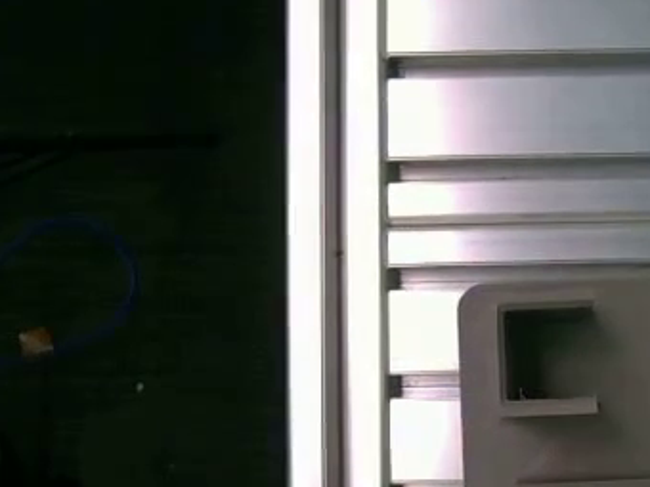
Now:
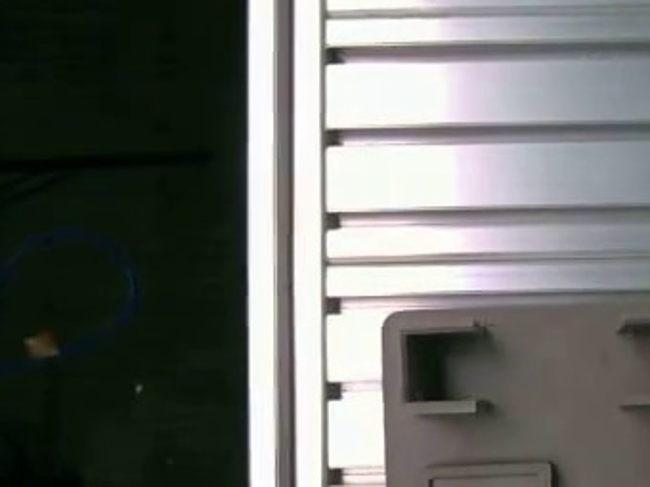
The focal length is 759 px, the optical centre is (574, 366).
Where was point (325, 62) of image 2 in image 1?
out of view
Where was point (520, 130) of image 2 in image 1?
[631, 59]
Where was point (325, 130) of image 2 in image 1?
[385, 58]
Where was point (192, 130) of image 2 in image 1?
[198, 112]
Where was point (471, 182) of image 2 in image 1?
[569, 124]
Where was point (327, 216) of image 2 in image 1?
[388, 166]
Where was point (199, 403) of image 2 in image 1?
[206, 403]
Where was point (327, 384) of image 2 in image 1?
[389, 377]
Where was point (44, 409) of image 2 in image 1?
[41, 409]
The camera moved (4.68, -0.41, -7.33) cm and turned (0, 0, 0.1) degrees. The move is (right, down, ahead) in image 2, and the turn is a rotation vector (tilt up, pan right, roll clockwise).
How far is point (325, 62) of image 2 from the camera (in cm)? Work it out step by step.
In image 1: out of view, so can't triangulate
Estimated depth ≈ 35.8 cm
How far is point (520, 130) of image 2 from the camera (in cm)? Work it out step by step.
In image 1: (631, 59)
Lens distortion: small
Without the rotation = (631, 59) rotated by (0, 0, -0.1) degrees = (630, 59)
Disparity in x = 630 − 520 = 110 px
Pixels from centre = 630 − 574 = 56 px
Depth = (focal length × move right − pixels from centre × move ahead) / disparity = (759 × 4.68 − 56 × (-7.33)) / 110 = (3552.12 − (-410.48)) / 110 = 3962.6 / 110 = 36.0 cm
